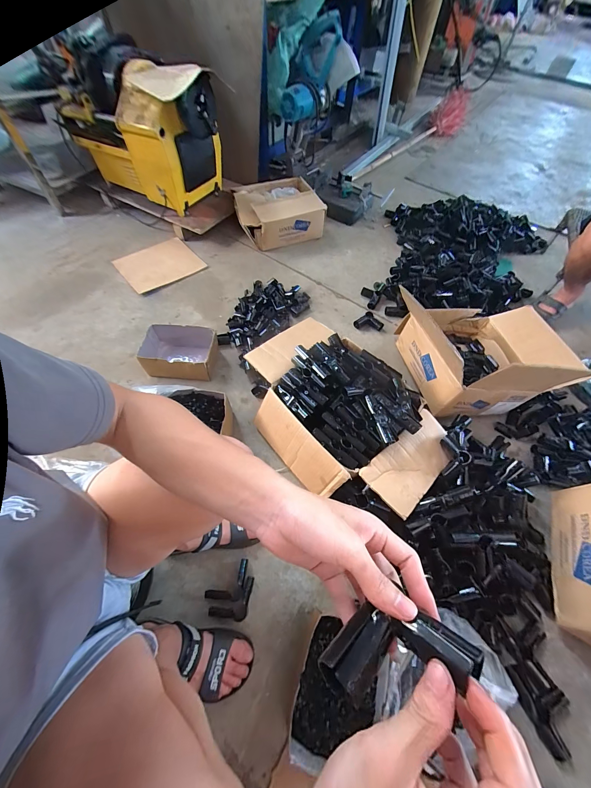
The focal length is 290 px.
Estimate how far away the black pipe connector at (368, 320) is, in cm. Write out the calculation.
Edges: (353, 322), (384, 324)
Physical size ≈ 11.3 cm
Apparent size = √((384 - 353)² + (324 - 322)²) = 31 px
Depth = focal length · physical size / apparent size = 290 · 11.3 / 31 = 105.7 cm
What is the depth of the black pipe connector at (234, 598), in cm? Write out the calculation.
Edges: (241, 558), (241, 622)
Physical size ≈ 14.0 cm
Apparent size = 622 - 558 = 64 px
Depth = focal length · physical size / apparent size = 290 · 14.0 / 64 = 63.4 cm
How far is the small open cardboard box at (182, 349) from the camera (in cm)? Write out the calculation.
Edges: (137, 352), (217, 352)
Physical size ≈ 25.1 cm
Apparent size = 217 - 137 = 80 px
Depth = focal length · physical size / apparent size = 290 · 25.1 / 80 = 91.0 cm
